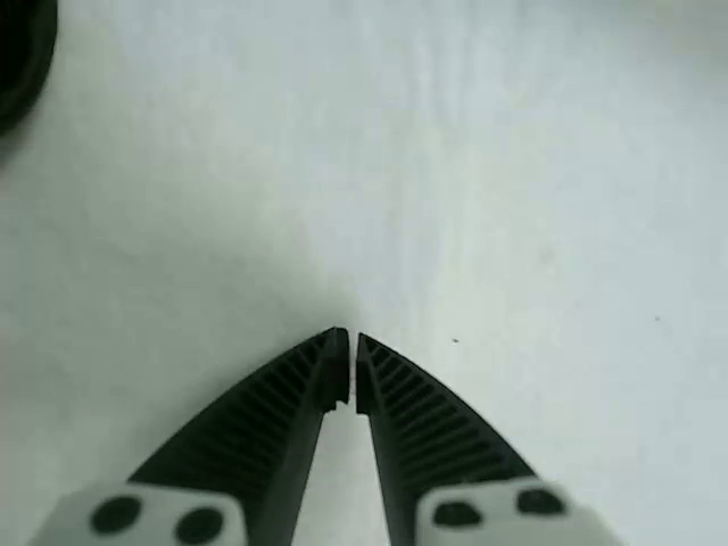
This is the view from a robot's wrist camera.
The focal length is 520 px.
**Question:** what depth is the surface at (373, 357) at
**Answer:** Roughly 11.8 cm

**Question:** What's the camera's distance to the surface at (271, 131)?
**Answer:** Roughly 12.8 cm

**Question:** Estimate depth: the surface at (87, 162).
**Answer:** Roughly 12.2 cm

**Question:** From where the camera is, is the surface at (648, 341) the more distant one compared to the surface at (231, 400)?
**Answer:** Yes

